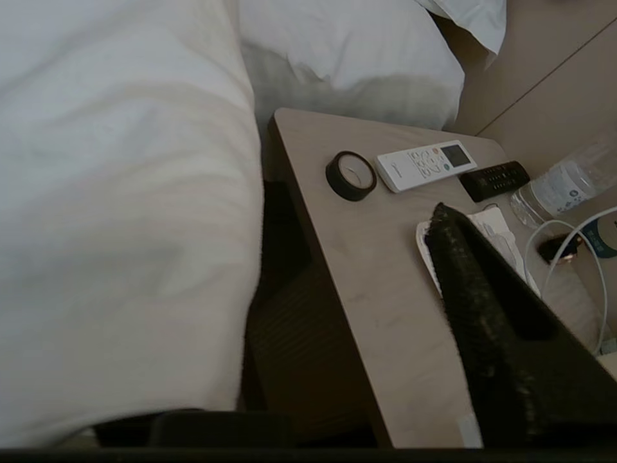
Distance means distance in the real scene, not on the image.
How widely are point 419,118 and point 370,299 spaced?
36.4 centimetres

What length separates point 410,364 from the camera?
1.279 ft

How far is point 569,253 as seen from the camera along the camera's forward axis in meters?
0.612

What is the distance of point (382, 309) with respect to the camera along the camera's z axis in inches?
15.87

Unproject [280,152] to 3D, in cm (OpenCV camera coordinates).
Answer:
(-3.1, -8.7, 45.9)

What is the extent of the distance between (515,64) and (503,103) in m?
0.068

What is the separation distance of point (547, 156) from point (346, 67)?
1.344ft

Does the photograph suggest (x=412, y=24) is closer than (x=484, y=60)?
Yes

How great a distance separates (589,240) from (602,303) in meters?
0.098

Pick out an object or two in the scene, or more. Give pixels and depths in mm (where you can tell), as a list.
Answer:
- clear plastic bottle [605,160]
- white remote [427,164]: 547 mm
- light wooden counter [374,271]: 421 mm

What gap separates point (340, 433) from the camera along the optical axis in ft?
1.809

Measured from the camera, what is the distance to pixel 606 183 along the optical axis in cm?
57.7

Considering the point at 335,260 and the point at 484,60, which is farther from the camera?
the point at 484,60

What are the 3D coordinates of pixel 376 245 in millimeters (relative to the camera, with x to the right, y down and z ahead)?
(73, 15, 441)

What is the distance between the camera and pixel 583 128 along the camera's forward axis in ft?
2.129

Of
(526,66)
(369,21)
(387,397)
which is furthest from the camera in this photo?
(526,66)

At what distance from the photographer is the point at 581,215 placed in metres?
0.636

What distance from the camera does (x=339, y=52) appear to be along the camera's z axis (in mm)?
513
